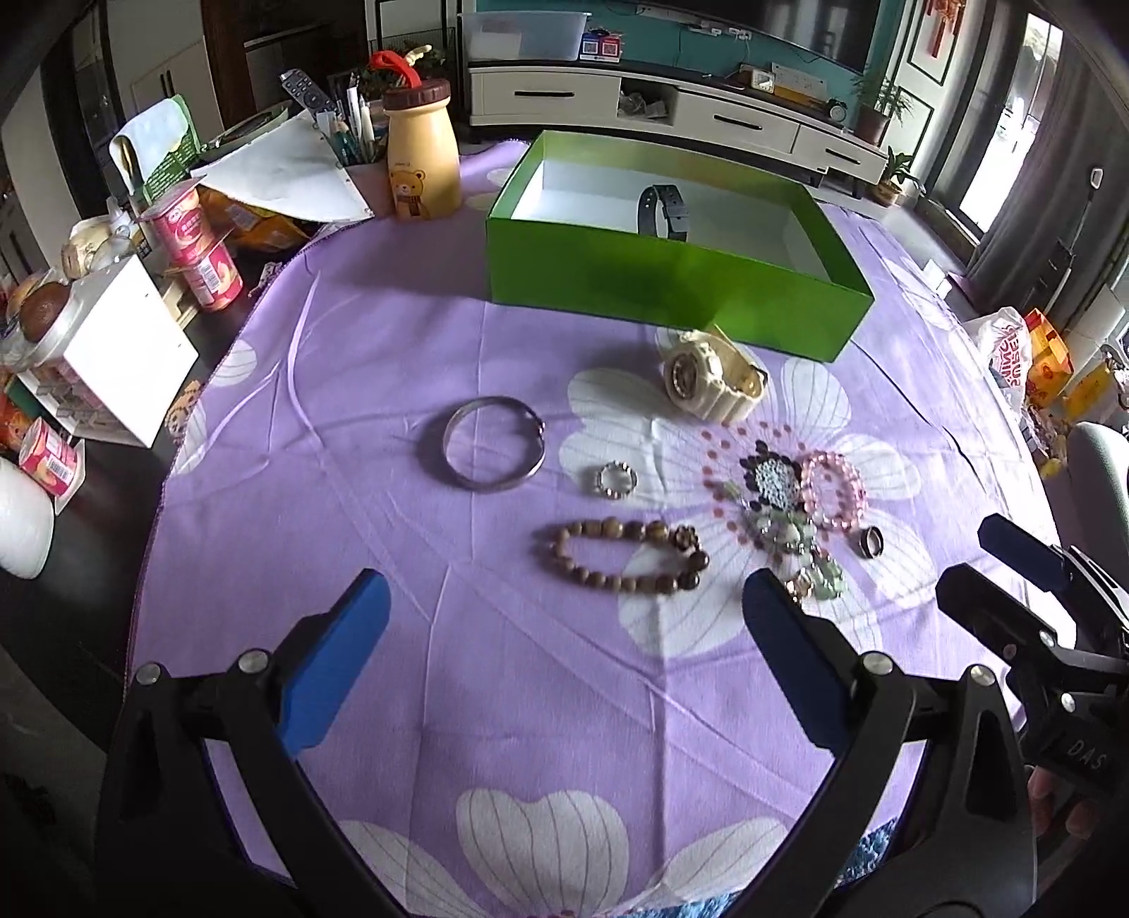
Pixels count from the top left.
Is the claim 'the green cardboard box at pixel (762, 265) is not on the right side of the photo' correct? Answer: no
If the robot turns its camera a little to the left, does the green cardboard box at pixel (762, 265) move toward the middle of the view? Answer: no
